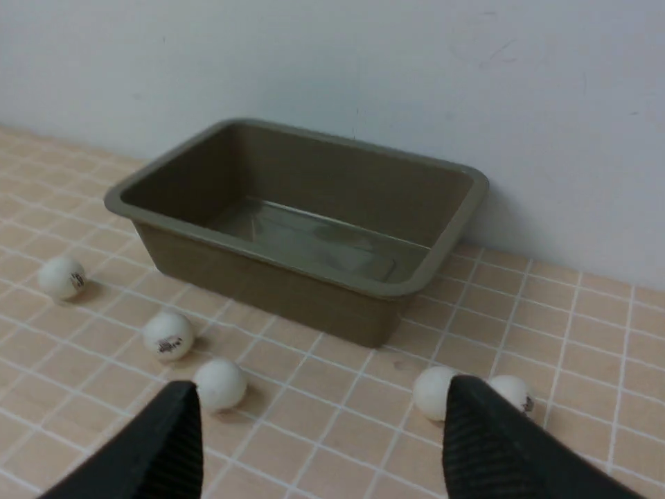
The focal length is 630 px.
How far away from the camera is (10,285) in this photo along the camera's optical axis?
59.2cm

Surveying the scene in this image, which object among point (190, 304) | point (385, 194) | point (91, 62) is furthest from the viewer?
point (91, 62)

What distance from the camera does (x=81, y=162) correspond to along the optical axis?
0.823m

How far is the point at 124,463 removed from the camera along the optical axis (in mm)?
84

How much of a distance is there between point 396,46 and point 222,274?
272 millimetres

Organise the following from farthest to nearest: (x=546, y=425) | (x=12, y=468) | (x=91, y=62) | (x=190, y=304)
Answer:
1. (x=91, y=62)
2. (x=190, y=304)
3. (x=546, y=425)
4. (x=12, y=468)

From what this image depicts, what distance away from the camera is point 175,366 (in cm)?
51.0

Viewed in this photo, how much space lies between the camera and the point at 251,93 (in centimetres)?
70.0

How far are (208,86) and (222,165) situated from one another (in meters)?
0.098

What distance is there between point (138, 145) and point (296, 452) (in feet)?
1.693

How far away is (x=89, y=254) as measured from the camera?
64.2 cm

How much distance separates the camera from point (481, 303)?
598mm

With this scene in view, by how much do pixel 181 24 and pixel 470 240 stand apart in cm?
39.4

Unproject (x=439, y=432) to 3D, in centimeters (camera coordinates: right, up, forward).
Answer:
(7.9, -13.6, 46.7)

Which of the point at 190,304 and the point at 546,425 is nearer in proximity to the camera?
the point at 546,425

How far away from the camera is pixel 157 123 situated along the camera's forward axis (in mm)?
780

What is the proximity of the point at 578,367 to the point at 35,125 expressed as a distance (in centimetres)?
76.2

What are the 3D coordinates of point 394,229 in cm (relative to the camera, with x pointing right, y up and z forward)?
(6.6, 2.1, 67.4)

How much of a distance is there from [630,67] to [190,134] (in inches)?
18.85

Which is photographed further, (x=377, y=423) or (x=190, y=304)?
(x=190, y=304)

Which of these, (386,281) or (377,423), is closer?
(377,423)

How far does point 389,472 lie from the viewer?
0.437 m

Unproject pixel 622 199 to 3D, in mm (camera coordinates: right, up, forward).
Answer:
(266, 46, 595)
